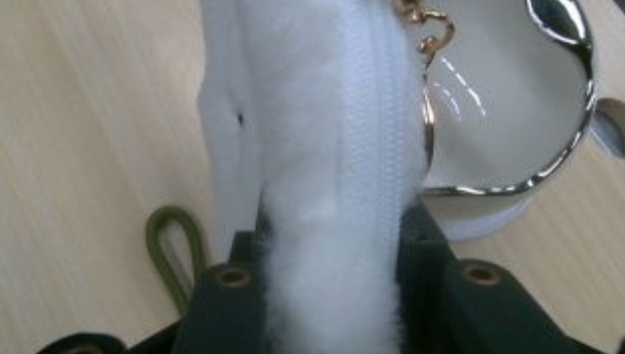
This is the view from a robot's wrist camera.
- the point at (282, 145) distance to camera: 8 cm
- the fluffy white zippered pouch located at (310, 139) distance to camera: 8 cm
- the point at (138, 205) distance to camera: 25 cm
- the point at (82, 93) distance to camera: 26 cm
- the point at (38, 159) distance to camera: 24 cm
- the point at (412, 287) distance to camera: 8 cm
